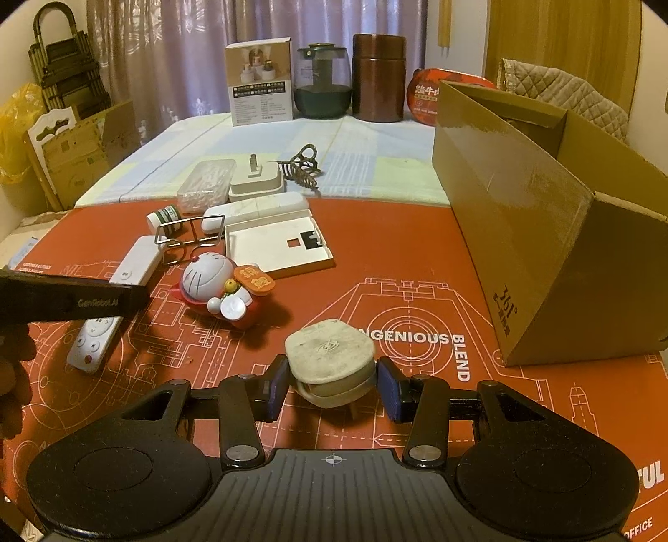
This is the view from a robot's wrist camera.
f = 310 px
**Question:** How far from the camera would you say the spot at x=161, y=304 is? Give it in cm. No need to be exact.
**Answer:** 23 cm

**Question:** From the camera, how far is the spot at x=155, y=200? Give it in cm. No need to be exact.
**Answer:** 37 cm

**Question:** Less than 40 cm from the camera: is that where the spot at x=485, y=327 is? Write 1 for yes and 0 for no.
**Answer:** 1

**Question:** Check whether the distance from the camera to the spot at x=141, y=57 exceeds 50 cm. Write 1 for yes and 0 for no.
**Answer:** 1

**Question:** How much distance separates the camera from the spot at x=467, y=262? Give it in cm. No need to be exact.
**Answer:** 26 cm

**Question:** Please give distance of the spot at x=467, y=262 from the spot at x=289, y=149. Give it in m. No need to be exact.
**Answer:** 0.34 m

